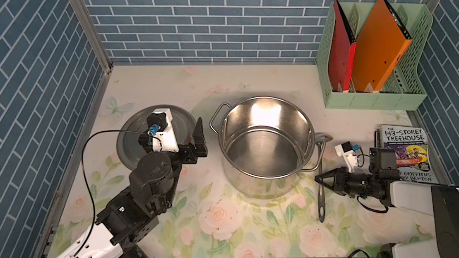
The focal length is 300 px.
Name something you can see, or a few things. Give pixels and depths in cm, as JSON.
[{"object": "green plastic file rack", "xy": [403, 88], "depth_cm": 115.2}, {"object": "orange folder", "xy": [376, 45], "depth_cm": 103.9}, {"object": "red folder", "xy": [344, 37], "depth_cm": 88.8}]
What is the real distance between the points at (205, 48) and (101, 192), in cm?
62.5
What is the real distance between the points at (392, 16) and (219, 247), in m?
0.841
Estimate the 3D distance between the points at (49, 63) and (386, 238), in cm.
106.7
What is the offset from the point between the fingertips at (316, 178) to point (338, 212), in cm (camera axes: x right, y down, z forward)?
5.6, 8.8, -3.0
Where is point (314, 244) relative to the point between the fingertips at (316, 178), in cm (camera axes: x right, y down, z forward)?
-2.4, 15.3, -8.4
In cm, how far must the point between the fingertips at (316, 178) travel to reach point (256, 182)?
18.2
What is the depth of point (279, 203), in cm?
87.6
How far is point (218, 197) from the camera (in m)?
0.886
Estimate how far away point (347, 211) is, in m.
0.867
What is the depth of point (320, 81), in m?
1.173
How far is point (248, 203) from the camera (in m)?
0.877
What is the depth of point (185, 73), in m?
1.209
